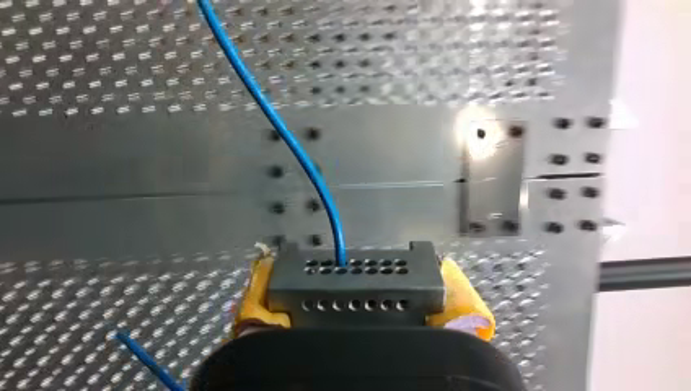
Measured from the camera, is point (667,214) farther than point (114,61)?
yep
Please tell me the depth of point (209,248) as seen from the camera. Give it in cm. Roughly is fine. Say it as you would aloud.
forty-two centimetres
What is the true 3D distance from point (158,251) to point (209,248)? Give it in cm. Roughly is fine. Say it as you would aloud.
four centimetres
What's the camera's distance to point (158,251)? Give it in cm. Roughly is fine. Say it as you would aloud.
forty-two centimetres
How distant is point (178,184) from point (667,214)? Give it in cm. Roughly is fine. Say it as you would aloud.
forty-five centimetres
